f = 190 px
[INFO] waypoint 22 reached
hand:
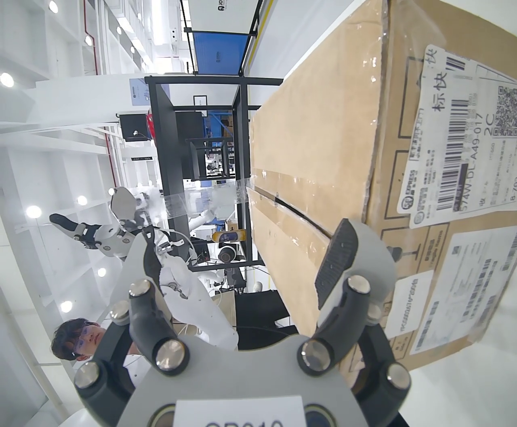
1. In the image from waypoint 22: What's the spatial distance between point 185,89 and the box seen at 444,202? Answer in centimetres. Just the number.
399.4
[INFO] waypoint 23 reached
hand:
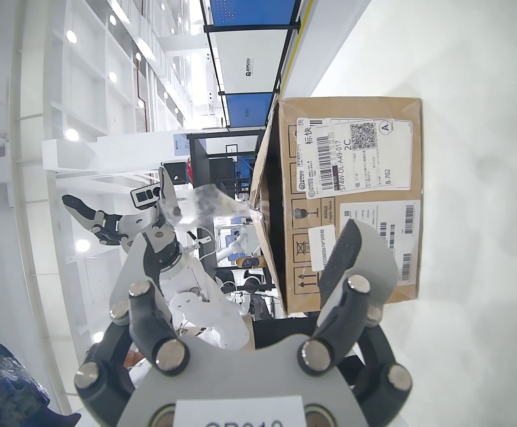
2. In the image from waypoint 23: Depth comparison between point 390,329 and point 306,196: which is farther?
point 390,329
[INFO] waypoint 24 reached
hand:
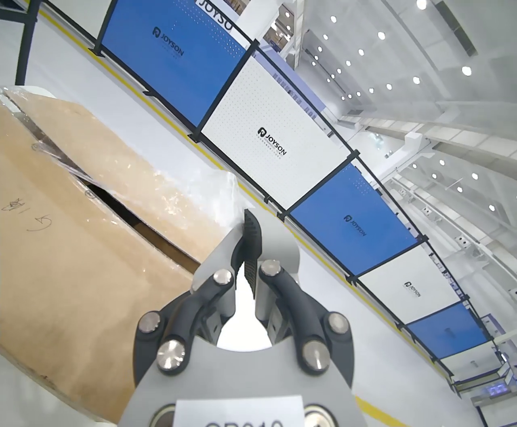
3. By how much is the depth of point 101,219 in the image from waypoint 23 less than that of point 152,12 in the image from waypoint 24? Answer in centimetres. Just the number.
144.0
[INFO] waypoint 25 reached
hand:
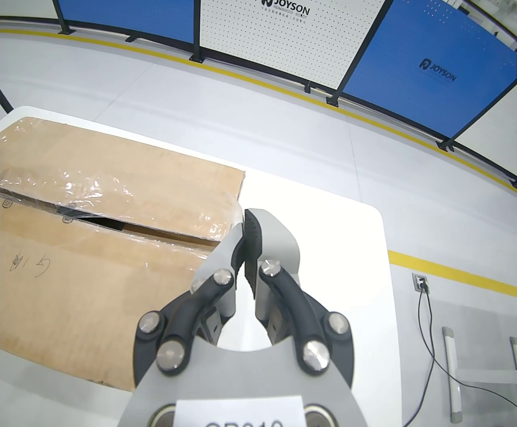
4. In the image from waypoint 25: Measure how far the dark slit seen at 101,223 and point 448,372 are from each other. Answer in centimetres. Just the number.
165.8
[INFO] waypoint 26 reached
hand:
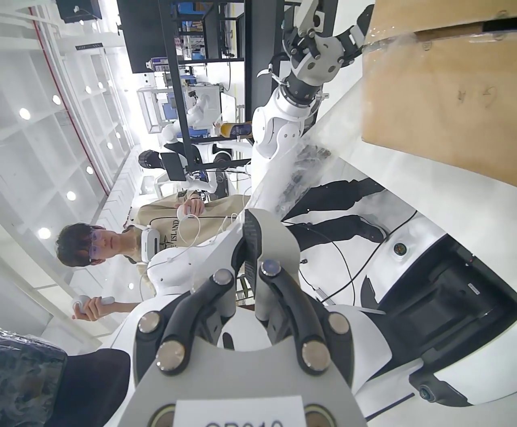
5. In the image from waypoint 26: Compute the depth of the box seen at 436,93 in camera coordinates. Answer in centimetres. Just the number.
19.1
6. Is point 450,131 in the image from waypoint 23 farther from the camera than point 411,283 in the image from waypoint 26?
No.
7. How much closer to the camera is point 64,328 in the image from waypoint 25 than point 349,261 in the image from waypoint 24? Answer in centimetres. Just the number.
259.3
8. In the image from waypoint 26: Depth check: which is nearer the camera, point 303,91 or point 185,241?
point 303,91
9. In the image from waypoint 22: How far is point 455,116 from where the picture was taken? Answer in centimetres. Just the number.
8.5
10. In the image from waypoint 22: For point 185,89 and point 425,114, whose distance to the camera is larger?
point 185,89
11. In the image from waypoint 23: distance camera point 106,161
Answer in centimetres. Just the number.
368.5
